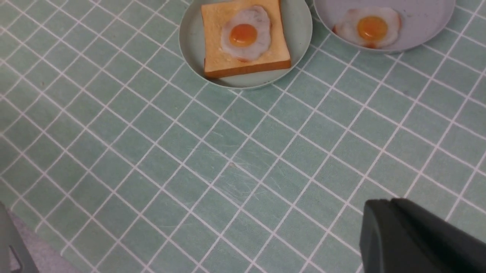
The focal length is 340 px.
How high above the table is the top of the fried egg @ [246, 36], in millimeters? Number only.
29

